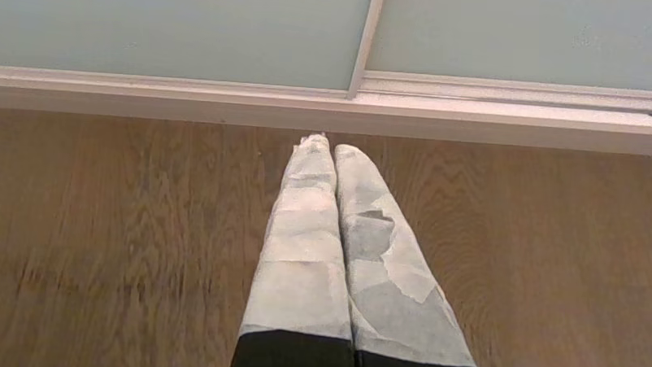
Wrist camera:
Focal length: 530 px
nearer the camera, point (548, 11) or point (571, 112) ... point (548, 11)
point (101, 24) to point (439, 141) straight line (centimeters) ... 54.1
greater camera distance (point (620, 123), point (101, 24)) ... point (620, 123)
more distant of point (123, 359) / point (585, 280) ... point (585, 280)
point (439, 141) range from camera (centimeters) ... 87.7
estimated 3D distance, point (123, 359) to point (571, 112) (centimeters) ... 73.1
point (620, 123) → point (548, 11) length (centimeters) ... 28.5
